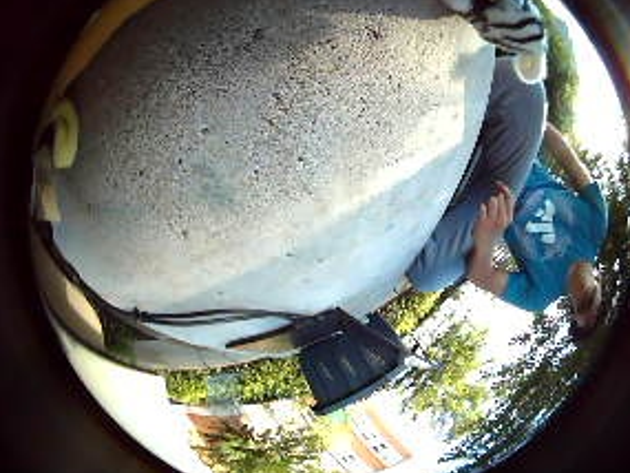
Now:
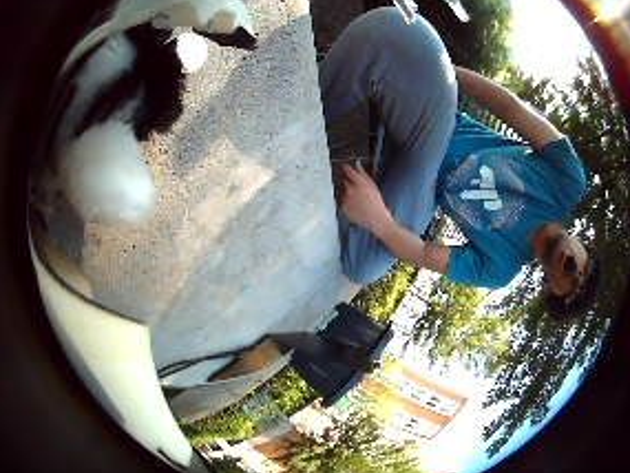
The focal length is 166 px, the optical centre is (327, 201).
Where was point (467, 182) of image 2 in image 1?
[532, 215]
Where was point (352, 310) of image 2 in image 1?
[381, 321]
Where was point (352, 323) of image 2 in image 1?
[383, 333]
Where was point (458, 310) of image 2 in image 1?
[451, 369]
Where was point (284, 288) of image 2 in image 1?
[391, 254]
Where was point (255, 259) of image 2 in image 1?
[418, 197]
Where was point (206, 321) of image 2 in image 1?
[334, 253]
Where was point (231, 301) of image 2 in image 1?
[372, 237]
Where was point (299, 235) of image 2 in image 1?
[437, 199]
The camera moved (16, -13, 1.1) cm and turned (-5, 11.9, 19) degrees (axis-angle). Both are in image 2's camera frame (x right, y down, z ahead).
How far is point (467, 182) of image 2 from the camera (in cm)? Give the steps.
Same point in image 1: (532, 215)
Lens distortion: too large to triangulate
Estimated depth ≈ 37.7 cm
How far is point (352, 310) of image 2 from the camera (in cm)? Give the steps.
Same point in image 1: (381, 321)
Lens distortion: too large to triangulate
Estimated depth ≈ 73.7 cm
